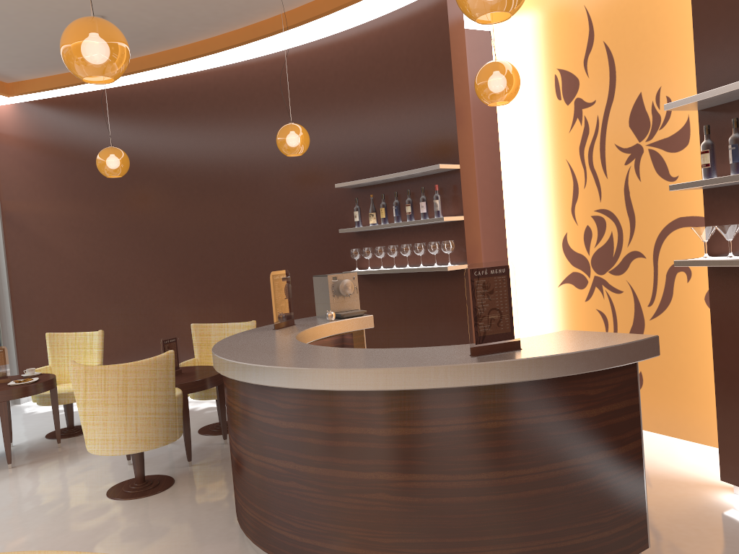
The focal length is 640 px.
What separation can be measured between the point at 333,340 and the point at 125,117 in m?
4.45

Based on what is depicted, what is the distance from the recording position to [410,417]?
9.20 feet

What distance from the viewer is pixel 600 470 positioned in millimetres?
2883

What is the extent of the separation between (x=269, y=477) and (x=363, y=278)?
11.3 ft

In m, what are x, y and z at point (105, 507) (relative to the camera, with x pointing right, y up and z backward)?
(-1.82, -1.58, -4.40)

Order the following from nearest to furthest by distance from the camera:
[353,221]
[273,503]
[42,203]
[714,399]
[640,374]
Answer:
1. [273,503]
2. [714,399]
3. [640,374]
4. [353,221]
5. [42,203]

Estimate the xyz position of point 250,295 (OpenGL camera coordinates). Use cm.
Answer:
(-135, -21, -726)

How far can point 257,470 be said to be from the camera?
3.32 metres

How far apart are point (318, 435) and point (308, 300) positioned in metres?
3.99

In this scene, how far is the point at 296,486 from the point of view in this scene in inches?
122

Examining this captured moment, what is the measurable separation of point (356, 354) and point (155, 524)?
76.4 inches

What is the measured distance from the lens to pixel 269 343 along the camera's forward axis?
3.85 meters

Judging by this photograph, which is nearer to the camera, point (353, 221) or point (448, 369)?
point (448, 369)

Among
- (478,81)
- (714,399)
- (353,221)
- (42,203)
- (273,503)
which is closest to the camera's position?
(273,503)

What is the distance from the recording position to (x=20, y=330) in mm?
8182

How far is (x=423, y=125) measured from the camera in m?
5.81

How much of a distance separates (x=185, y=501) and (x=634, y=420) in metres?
2.99

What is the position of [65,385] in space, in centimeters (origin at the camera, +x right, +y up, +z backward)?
(-317, -113, -667)

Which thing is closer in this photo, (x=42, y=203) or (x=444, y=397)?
(x=444, y=397)

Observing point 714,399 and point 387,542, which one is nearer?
point 387,542

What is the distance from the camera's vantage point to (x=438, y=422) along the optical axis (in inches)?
110

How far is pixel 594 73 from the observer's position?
5.16 meters

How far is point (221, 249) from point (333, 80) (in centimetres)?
231
